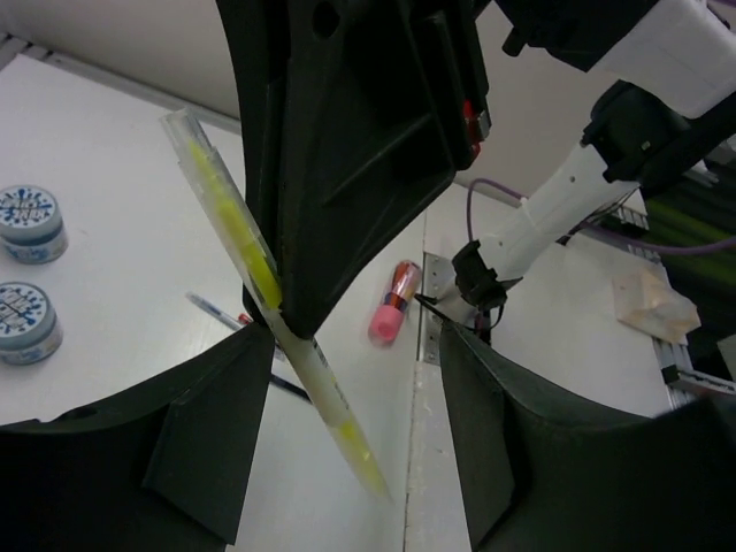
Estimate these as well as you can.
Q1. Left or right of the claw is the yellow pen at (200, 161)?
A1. left

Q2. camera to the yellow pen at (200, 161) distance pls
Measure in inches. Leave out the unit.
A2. 3.9

